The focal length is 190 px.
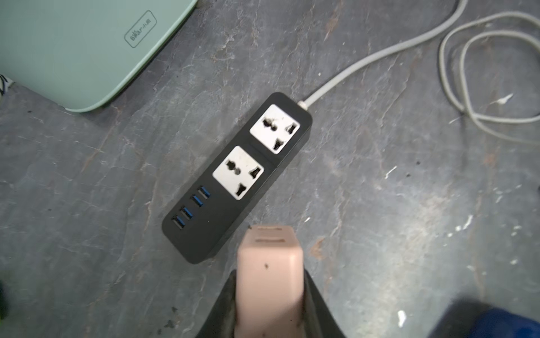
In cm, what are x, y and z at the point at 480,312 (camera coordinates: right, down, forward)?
(17.3, 10.7, 15.3)

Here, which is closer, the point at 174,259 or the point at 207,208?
the point at 207,208

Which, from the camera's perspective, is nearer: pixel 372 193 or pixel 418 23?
pixel 372 193

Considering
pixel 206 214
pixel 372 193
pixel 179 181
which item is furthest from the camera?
pixel 179 181

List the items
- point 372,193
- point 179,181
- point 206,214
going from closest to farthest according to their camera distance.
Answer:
point 206,214
point 372,193
point 179,181

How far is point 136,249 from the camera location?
0.190 m

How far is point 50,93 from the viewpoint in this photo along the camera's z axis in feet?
0.599

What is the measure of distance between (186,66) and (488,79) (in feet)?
1.085

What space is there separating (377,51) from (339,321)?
25.8cm

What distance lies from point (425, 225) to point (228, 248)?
18.2 cm

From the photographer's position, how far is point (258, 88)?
217mm

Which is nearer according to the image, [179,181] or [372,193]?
[372,193]

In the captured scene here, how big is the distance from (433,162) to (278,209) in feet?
0.511

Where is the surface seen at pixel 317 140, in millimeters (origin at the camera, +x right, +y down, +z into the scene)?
(51, -30, 197)

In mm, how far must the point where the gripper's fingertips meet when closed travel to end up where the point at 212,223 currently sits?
79

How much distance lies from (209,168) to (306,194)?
0.312 feet

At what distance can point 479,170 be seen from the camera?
17.6 cm

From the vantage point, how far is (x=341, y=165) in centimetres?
18.9

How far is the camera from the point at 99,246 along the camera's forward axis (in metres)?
0.194

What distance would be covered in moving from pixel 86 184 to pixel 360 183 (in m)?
0.294

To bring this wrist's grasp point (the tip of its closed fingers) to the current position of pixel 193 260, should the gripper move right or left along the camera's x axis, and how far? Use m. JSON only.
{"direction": "left", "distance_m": 0.061}

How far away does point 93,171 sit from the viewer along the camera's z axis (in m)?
0.213

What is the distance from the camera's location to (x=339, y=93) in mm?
206

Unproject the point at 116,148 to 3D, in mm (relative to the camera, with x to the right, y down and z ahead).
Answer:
(-175, -23, 217)

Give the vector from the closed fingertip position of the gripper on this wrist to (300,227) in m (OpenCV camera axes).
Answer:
(0.030, 0.000, 0.085)

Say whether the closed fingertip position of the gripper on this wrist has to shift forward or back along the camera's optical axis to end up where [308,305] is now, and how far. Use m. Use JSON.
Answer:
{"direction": "back", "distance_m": 0.029}

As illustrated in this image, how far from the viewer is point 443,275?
0.528ft
